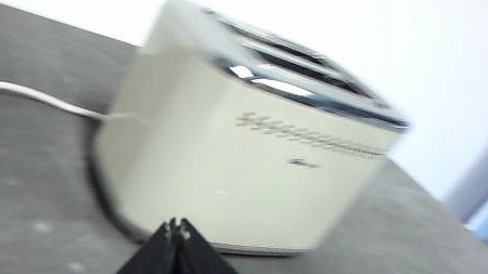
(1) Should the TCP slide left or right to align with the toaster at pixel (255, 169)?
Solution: right
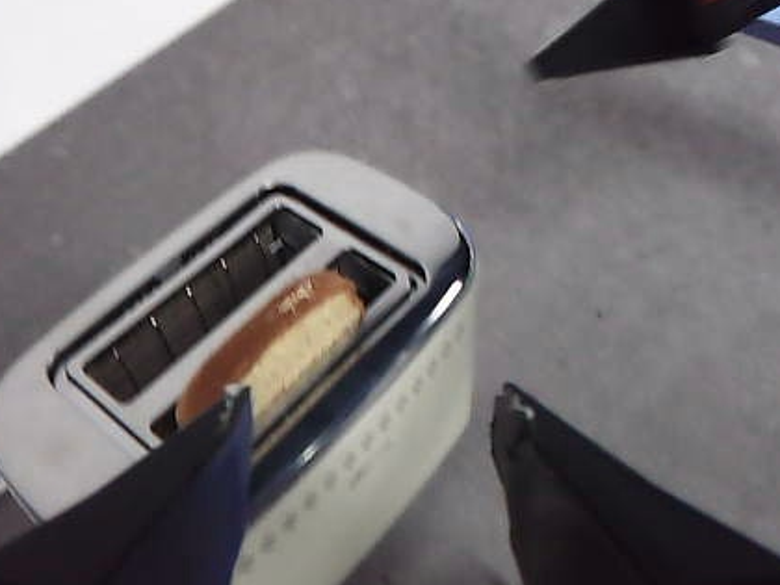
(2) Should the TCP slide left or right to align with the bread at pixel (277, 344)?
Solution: left
